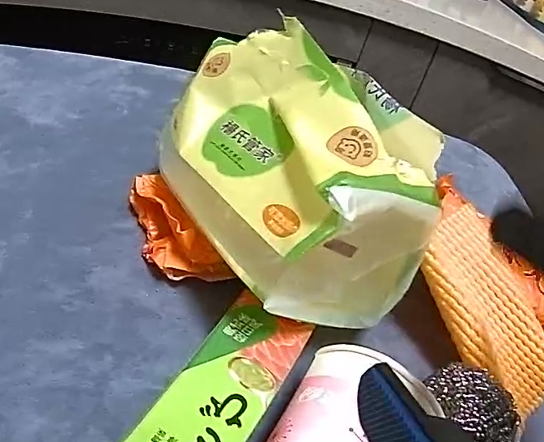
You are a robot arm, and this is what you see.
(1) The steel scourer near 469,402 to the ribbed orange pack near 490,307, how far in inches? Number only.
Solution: 2.6
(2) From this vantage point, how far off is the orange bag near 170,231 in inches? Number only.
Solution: 10.5
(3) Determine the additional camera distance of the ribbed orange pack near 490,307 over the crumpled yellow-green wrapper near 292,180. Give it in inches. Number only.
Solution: 2.3
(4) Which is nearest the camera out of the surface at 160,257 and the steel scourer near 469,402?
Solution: steel scourer near 469,402
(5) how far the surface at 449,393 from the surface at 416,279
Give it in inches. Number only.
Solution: 4.6
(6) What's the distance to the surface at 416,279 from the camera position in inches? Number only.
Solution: 13.0
